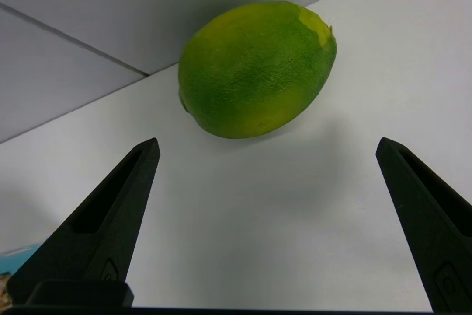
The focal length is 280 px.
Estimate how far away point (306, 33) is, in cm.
12.9
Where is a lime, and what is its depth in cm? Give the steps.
Pixel: (257, 69)
Endpoints: (213, 18), (299, 113)
Apparent size = sqrt((299 - 213)^2 + (113 - 18)^2) = 128 px
Actual size: about 6.4 cm
Distance from the camera = focal length * actual size / apparent size = 280 * 6.4 / 128 = 14.0 cm
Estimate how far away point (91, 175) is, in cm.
22.6
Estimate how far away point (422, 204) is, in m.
0.085
